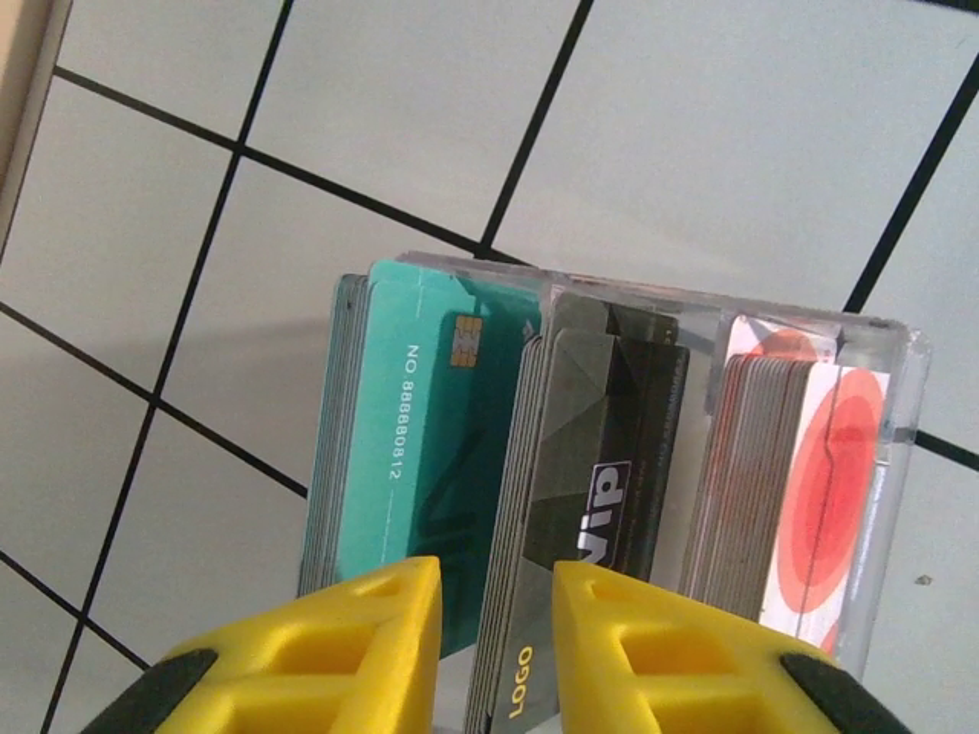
| tool-frame move to the teal credit card located at x=447, y=335 | Left by 1 centimeter, up by 2 centimeters and forward by 5 centimeters. |
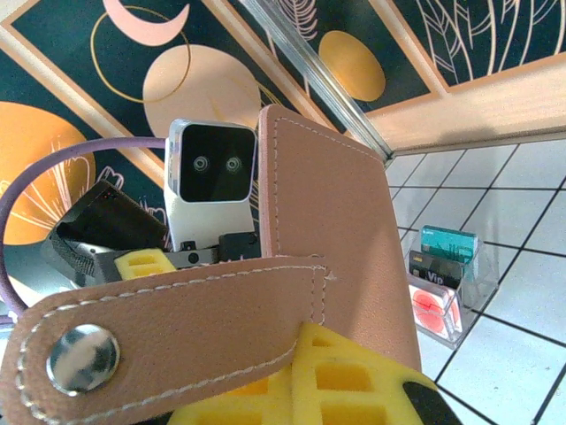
| tool-frame move to the strap located at x=201, y=332 | Left by 2 centimeters, up by 3 centimeters and back by 2 centimeters. |
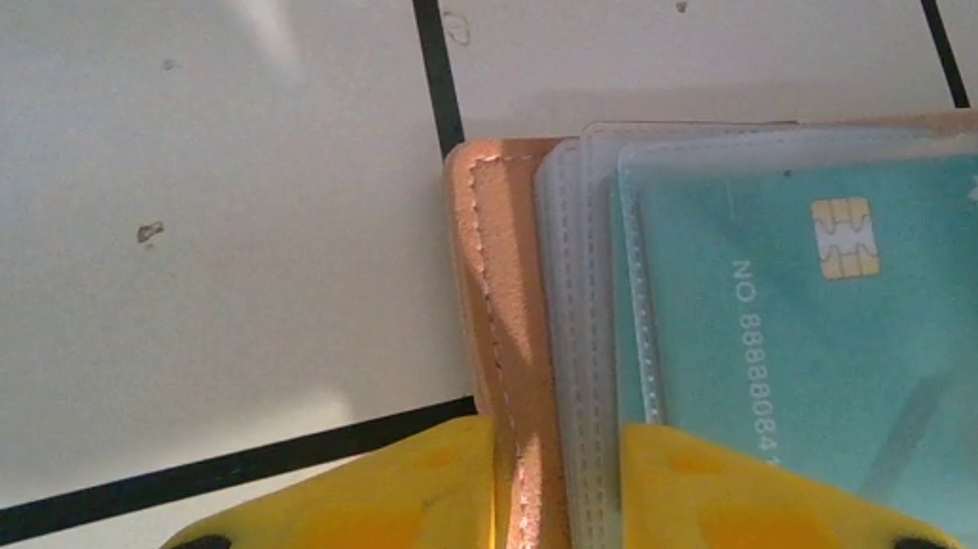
| tool-frame move to the teal credit card located at x=850, y=330 | Right by 4 centimeters, up by 1 centimeter and forward by 2 centimeters. |
